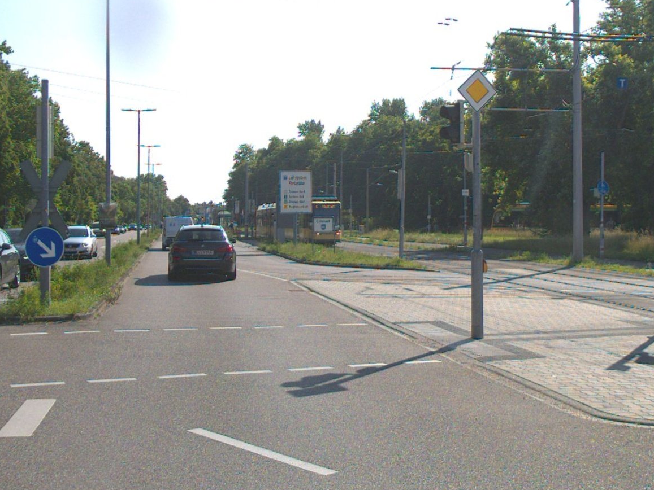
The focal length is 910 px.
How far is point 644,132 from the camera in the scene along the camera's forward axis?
55.0 metres

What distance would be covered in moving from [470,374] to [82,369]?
394 centimetres

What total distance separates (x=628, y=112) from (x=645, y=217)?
37.2 ft

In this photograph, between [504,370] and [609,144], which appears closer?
[504,370]

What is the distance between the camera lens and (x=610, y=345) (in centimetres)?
1194

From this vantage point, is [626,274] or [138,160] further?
[138,160]

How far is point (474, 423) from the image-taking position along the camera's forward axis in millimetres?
6927

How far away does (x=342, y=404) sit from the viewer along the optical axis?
7588mm

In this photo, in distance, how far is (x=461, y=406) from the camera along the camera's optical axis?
24.8 ft

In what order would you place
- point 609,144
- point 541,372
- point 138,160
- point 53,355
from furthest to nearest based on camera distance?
point 138,160
point 609,144
point 53,355
point 541,372

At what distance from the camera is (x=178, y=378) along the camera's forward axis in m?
8.77

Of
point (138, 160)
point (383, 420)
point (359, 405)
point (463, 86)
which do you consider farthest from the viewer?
point (138, 160)

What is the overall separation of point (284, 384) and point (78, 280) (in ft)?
34.3

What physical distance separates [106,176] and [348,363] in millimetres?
20962

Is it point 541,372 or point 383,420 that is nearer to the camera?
point 383,420

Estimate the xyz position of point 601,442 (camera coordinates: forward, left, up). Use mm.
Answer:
(6396, -1892, -1300)

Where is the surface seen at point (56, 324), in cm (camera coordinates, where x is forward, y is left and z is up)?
(1326, 394, -111)

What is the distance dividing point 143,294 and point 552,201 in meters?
43.9

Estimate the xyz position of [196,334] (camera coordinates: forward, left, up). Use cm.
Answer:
(1225, 174, -115)

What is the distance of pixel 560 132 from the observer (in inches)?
2201

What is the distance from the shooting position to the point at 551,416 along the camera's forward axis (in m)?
7.29

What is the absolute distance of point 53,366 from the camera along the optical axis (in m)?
9.50

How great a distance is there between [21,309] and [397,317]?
19.3ft
